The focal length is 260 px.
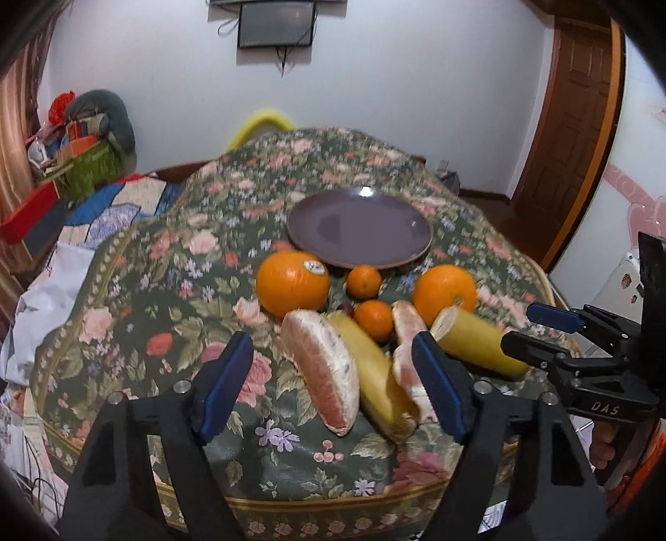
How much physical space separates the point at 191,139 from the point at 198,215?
4.268 feet

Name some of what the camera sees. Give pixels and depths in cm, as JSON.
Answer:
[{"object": "empty purple plate", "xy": [360, 227], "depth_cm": 34.9}, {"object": "floral table", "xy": [125, 291], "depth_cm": 24.8}]

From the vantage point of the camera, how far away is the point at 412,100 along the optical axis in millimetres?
1330

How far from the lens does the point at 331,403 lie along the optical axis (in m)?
0.147

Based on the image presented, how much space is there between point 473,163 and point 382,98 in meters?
0.960

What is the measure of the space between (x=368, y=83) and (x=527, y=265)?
55.03 inches

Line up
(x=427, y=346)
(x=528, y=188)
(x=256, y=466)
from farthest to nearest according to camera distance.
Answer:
1. (x=528, y=188)
2. (x=256, y=466)
3. (x=427, y=346)

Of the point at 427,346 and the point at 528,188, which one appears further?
the point at 528,188

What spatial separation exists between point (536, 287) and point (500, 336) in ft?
0.739

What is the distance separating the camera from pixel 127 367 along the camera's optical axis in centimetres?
15.8

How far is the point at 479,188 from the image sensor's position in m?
1.923

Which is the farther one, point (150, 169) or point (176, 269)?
point (150, 169)

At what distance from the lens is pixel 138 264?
281 millimetres

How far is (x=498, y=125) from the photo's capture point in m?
1.485

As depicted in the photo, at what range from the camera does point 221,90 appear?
1.080m

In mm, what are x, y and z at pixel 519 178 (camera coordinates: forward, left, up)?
(1776, -1697, 818)

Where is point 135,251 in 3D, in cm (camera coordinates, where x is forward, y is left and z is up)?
(30.1, 29.7, 2.6)

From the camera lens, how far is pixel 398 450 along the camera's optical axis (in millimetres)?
139
